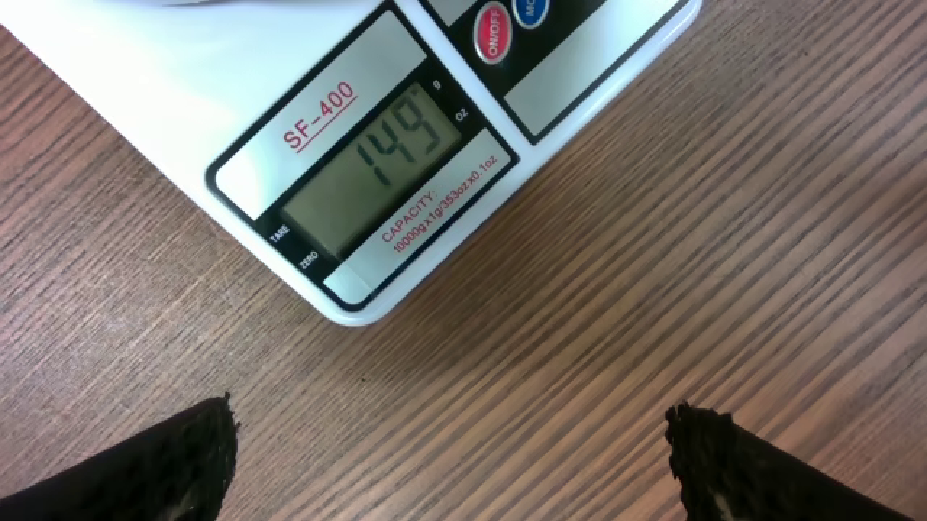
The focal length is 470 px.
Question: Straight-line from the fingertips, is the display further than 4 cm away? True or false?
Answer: True

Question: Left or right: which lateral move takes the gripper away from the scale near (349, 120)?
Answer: Right

